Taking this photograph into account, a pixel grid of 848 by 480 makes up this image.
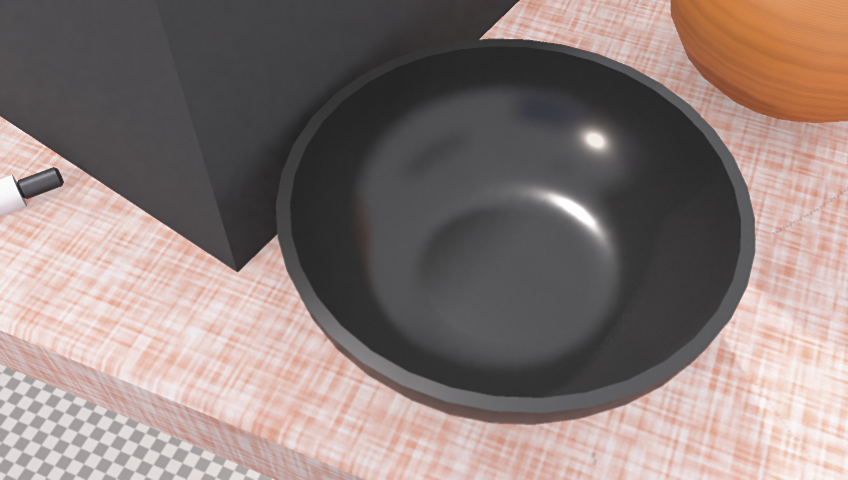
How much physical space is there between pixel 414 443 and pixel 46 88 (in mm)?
124

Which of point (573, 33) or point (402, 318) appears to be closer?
point (402, 318)

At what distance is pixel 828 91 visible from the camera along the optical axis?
8.51 inches

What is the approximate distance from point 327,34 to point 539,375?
9.2 cm

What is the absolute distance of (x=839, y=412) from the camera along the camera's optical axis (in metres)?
0.198

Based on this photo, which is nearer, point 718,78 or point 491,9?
point 718,78

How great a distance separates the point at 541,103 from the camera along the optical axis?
23.0cm

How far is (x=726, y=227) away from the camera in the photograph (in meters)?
0.195

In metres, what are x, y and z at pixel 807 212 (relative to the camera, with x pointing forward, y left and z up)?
(0.233, -0.102, 0.007)

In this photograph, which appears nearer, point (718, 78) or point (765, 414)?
point (765, 414)

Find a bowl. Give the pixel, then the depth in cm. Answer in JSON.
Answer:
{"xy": [515, 230], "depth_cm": 22.4}

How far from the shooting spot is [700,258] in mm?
201

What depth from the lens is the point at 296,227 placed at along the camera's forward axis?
193 mm

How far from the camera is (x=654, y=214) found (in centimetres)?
21.6

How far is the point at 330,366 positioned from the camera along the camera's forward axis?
0.206 meters

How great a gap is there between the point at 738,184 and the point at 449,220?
7.1 cm

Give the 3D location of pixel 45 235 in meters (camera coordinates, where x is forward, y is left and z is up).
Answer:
(0.229, 0.098, 0.001)

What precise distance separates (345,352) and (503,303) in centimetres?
5.2
